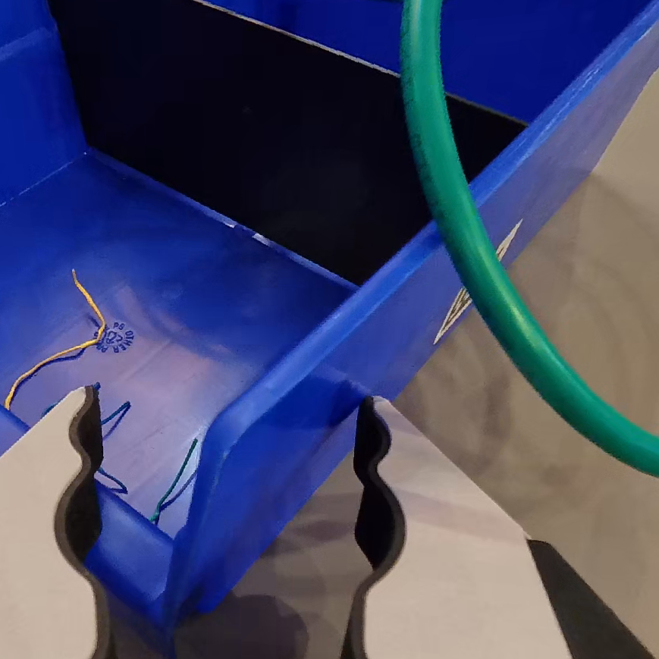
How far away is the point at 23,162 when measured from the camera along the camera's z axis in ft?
0.851

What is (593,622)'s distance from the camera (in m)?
0.078

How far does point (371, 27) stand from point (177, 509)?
0.247m

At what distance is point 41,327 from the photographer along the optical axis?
21.3cm

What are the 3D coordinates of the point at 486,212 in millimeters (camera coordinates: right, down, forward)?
(29, -20, 133)

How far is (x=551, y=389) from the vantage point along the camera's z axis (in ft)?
0.338

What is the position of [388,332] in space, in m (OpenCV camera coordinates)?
(0.011, 0.002, 0.128)

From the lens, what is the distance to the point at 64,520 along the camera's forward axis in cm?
8.4

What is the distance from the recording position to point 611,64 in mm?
158

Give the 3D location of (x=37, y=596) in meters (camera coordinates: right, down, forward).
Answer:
(-0.038, 0.035, 0.069)

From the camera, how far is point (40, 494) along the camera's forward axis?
8.9cm

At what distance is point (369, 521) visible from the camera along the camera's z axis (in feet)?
0.340

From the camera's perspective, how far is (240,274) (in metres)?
0.242
